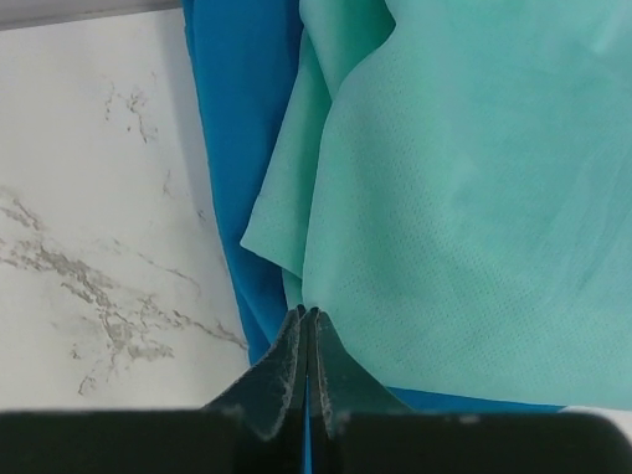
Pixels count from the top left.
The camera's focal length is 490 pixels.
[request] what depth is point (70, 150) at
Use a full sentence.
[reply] Point (70, 150) is at a depth of 17.1 centimeters.
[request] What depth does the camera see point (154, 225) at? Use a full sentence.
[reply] From the viewpoint of this photo, point (154, 225) is 17.9 centimeters away.
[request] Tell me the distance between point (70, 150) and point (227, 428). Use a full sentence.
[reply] The distance from point (70, 150) to point (227, 428) is 16.5 centimeters.
